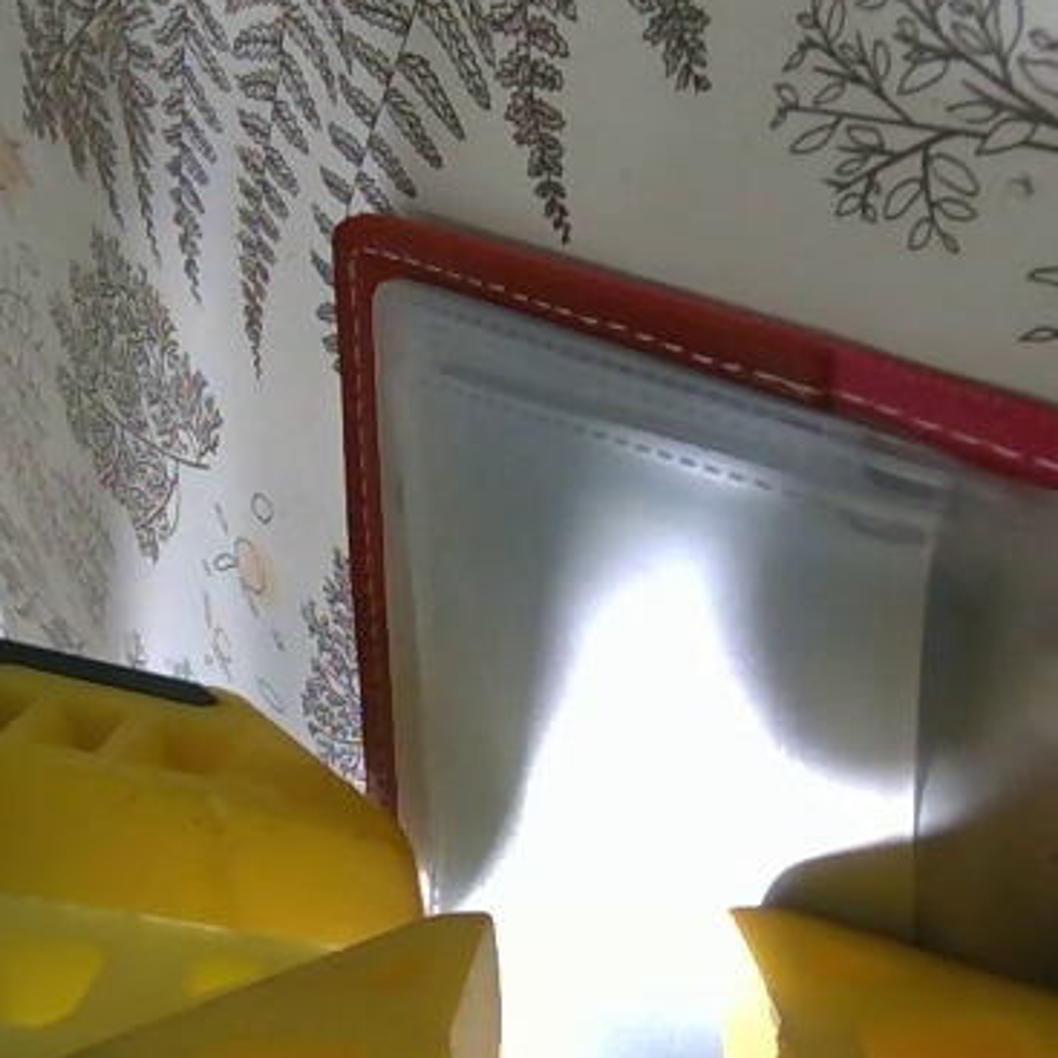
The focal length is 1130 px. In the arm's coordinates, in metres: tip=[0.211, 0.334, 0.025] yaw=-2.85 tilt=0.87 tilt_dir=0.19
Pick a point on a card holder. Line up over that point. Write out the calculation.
Card holder: at (716, 644)
Spot straight below the gripper: (709, 907)
Error right in the image ≈ 0.001 m
Error up in the image ≈ 0.027 m
Image right, in the arm's axes = (cos(yaw), sin(yaw)) = (cos(-2.85), sin(-2.85)) = (-0.958, -0.287)
Image up, in the arm's axes = (-sin(yaw), cos(yaw)) = (0.287, -0.958)
Move = error right * image right + error up * image up = 0.001 * (-0.958, -0.287) + 0.027 * (0.287, -0.958) = (0.007, -0.026) m
Target = tip + move = (0.211, 0.334) + (0.007, -0.026) = (0.218, 0.308) m
Distance to move = sqrt(0.007^2 + (-0.026)^2) = 0.027 m
Already lined up (within 0.02 m)? 0.027 >= 0.02, so no
